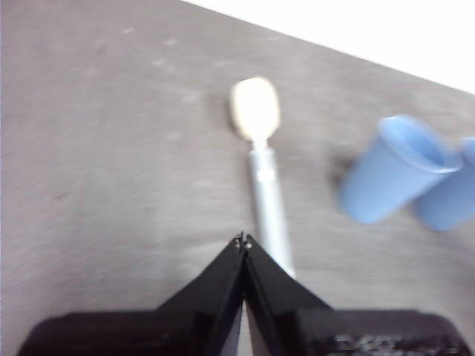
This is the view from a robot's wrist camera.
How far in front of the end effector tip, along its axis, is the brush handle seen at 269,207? About 186 millimeters
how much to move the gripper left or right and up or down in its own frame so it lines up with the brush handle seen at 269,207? Right 26 millimeters and down 71 millimeters
